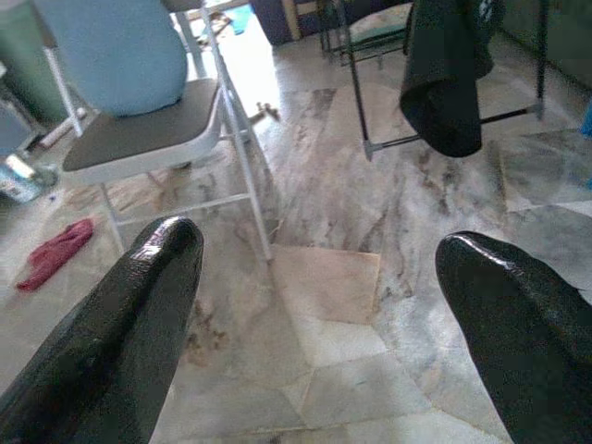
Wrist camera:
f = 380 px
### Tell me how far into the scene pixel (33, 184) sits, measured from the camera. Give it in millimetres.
Its depth is about 1523 mm.

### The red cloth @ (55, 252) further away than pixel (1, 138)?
yes

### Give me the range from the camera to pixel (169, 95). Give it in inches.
I'd say 35.3 in.

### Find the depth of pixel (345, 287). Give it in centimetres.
Estimated at 91.2 cm.

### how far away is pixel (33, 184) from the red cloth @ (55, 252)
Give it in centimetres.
Around 48.0 cm, point to point.

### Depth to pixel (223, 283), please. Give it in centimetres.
That's 100.5 cm.

